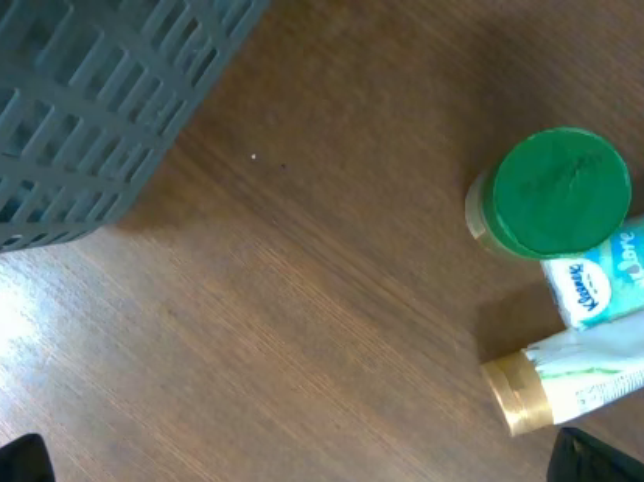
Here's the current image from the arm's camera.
> Can you tell me whether the green-lidded jar is more than 100 mm from the gripper's fingertips in a straight line? Yes or no?
Yes
> The teal pouch doesn't move, so does the grey basket at (0, 108) have to travel farther from the camera or closer to the camera to get to it?
Farther
> is the teal pouch left or right of the grey basket at (0, 108) in this picture?
Right
> Compared with the teal pouch, is the grey basket at (0, 108) down or up in the picture?
Up
